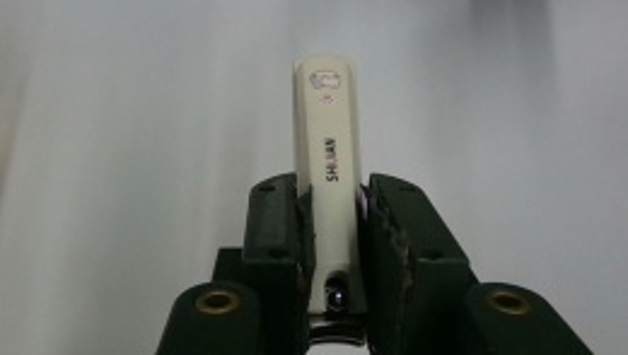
**Point (30,324) is how far from the camera?**
approx. 0.225 m

**dist the slim cream-white nail clipper located at (327,119) to point (30,324)?**
approx. 0.197 m

**From this vantage point, how far off is the slim cream-white nail clipper located at (327,119)?**
approx. 0.099 m

**Which one's further back, point (450,184) or point (361,327)?**
point (450,184)

**How far is point (293,191) from where the picture was taken?**
approx. 0.095 m

**how far point (522,191) from point (450,184)**
approx. 0.033 m

**From point (293,191), how far is point (433,97)?**
approx. 0.187 m

**Estimate the camera's range to point (522,191).**
approx. 0.246 m

